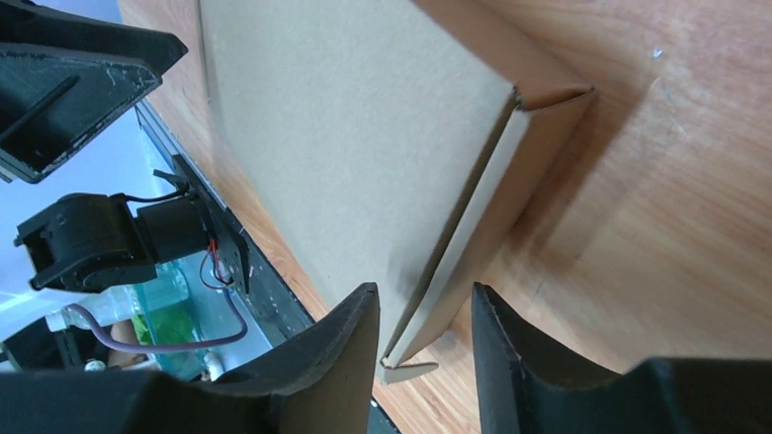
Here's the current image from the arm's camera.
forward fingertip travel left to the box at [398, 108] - 2.6 cm
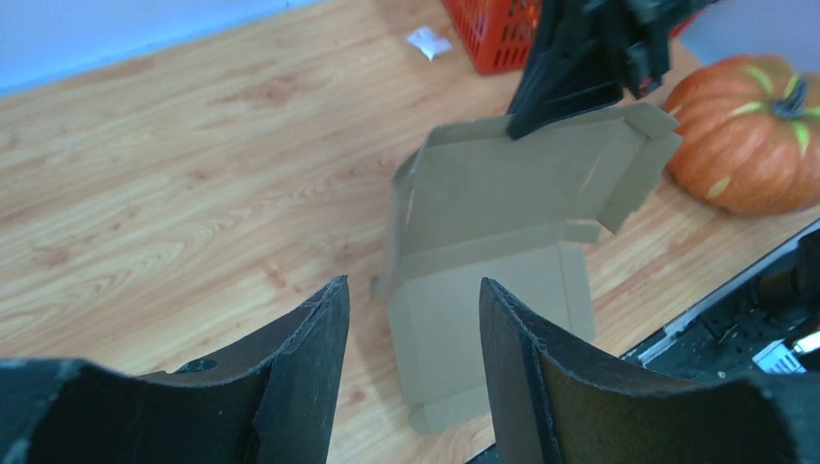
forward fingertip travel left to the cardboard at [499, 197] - 17.5 cm
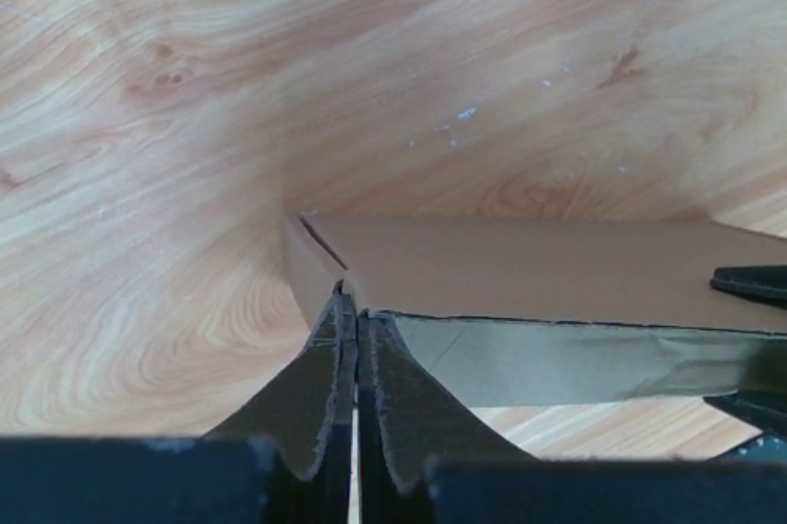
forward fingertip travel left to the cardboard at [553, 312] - 0.6 cm
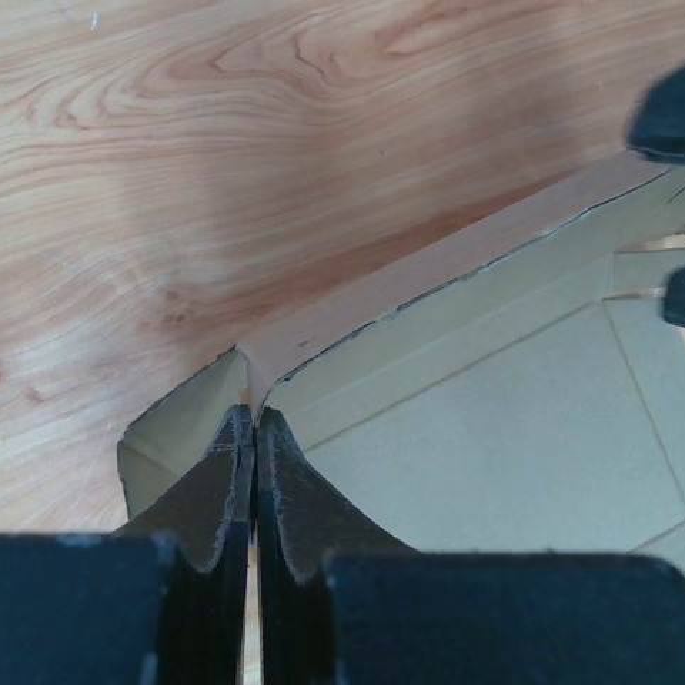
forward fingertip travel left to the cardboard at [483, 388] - 9.6 cm
